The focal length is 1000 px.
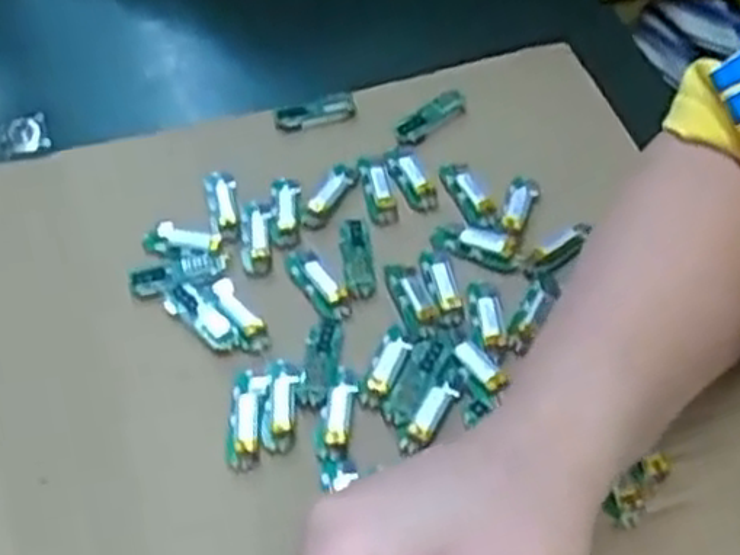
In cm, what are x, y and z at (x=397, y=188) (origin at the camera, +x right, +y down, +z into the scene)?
(1.3, -4.3, 48.4)

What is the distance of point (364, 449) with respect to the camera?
0.40 meters

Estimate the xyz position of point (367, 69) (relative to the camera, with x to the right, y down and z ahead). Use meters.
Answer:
(-0.002, -0.127, 0.609)

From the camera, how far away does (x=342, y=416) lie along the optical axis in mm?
408

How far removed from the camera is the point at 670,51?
0.72m

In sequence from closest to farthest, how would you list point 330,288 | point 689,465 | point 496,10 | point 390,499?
point 390,499, point 689,465, point 330,288, point 496,10

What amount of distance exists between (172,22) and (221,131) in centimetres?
12.6

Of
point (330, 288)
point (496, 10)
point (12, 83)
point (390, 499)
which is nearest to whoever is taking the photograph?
point (390, 499)

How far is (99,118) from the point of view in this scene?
0.54m

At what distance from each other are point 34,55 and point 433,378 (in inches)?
12.04

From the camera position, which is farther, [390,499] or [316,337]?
[316,337]

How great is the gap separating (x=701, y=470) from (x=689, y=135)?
0.13 m

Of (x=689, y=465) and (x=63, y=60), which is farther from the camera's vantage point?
(x=63, y=60)

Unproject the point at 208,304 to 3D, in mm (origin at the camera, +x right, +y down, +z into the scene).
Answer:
(-72, 12, 442)

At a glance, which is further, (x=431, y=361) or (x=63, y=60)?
(x=63, y=60)

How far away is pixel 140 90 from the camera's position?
21.44 inches

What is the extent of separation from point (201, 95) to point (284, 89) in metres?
0.06

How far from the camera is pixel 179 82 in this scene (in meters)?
0.55

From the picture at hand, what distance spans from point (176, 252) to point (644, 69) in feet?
1.34

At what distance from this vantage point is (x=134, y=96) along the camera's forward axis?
543 millimetres

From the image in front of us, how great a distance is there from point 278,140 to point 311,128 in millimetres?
19

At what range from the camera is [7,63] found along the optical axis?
0.55 metres

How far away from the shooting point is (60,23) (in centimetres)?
57.9
